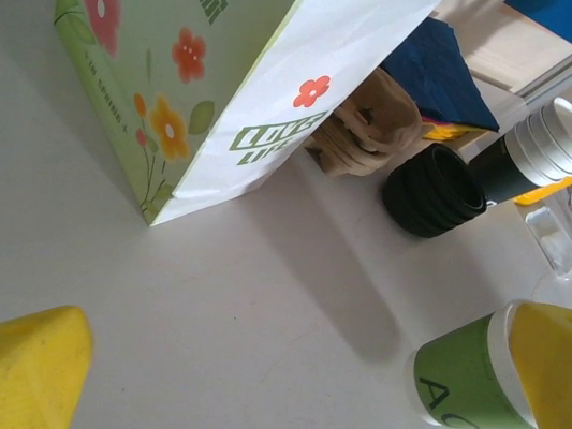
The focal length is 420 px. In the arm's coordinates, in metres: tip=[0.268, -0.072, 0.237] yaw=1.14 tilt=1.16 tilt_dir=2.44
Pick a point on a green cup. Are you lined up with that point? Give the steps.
Green cup: at (464, 375)
Where the gripper would land if lowered straight down: (101, 423)
Gap right in the picture ≈ 0.218 m
Gap up in the picture ≈ 0.032 m
Picture right, in the arm's axes = (cos(yaw), sin(yaw)) = (cos(1.14), sin(1.14)) = (0.418, 0.909)
Picture up, in the arm's axes = (-sin(yaw), cos(yaw)) = (-0.909, 0.418)
Move = gap right × picture right + gap up × picture up = 0.218 × (0.418, 0.909) + 0.032 × (-0.909, 0.418) = (0.062, 0.212) m
Target = tip + move = (0.268, -0.072) + (0.062, 0.212) = (0.330, 0.140) m
Length of the move = √(0.062² + 0.212²) = 0.221 m
Lined up (within 0.02 m)? 0.221 ≥ 0.02, so no
